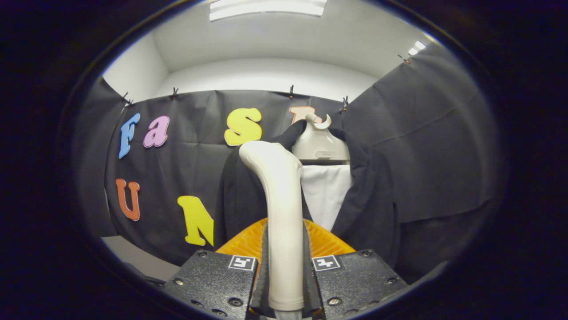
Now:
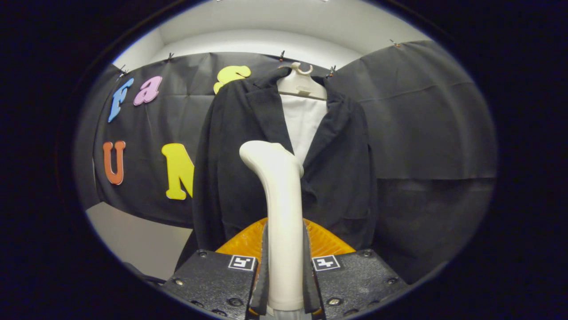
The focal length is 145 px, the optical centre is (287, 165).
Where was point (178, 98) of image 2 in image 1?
[189, 146]
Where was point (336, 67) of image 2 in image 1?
[349, 99]
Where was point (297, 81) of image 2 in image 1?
[314, 141]
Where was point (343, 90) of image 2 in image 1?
[360, 128]
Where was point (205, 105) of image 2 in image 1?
[218, 157]
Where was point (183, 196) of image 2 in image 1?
[202, 243]
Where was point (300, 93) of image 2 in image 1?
[319, 159]
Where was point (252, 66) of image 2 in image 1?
[262, 108]
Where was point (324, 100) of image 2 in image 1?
[347, 164]
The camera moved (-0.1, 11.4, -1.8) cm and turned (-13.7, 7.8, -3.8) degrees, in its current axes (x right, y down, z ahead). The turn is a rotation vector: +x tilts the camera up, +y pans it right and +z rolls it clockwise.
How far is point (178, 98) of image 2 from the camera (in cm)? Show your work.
Match in image 1: (189, 146)
Lens distortion: too large to triangulate
Depth by eye ≈ 49.6 cm
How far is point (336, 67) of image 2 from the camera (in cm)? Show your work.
Match in image 1: (349, 99)
Lens distortion: too large to triangulate
Depth by eye ≈ 84.5 cm
